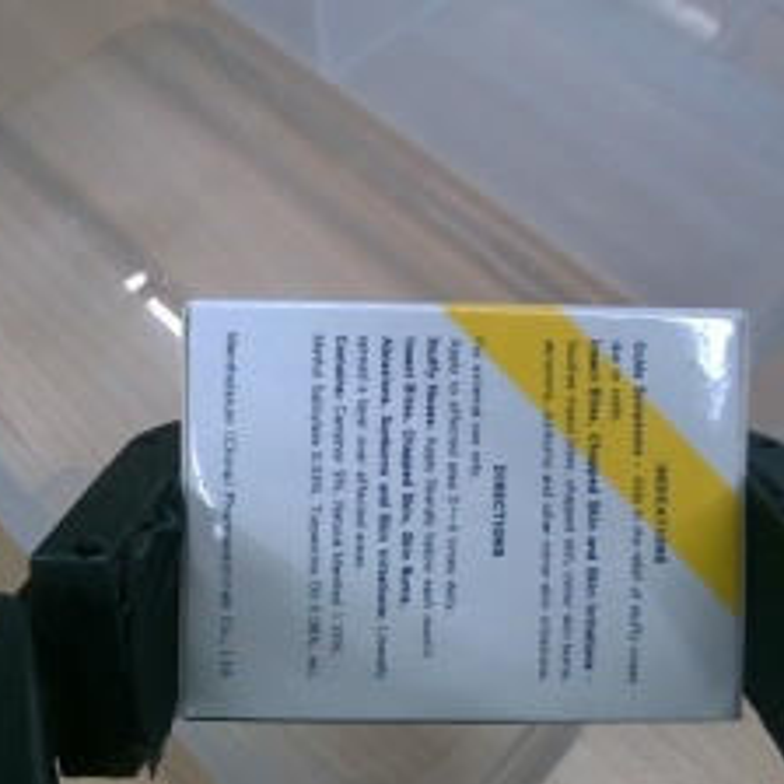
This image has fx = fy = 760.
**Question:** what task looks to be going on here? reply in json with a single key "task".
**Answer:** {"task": "picking up or placing a small medicine box near a clear plastic bin"}

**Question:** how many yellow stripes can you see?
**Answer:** there's one yellow stripe.

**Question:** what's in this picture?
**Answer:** a black gripper is holding a small white package with a yellow diagonal stripe and printed text, above clear plastic containers on a wood-look surface.

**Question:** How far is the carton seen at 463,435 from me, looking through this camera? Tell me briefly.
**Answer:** In this image, the depth of the carton seen at 463,435 is roughly 8.2 cm.

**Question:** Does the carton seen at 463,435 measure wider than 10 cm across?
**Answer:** No.

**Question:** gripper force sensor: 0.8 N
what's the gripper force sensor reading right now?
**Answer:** the gripper force sensor reads 0.8 N.

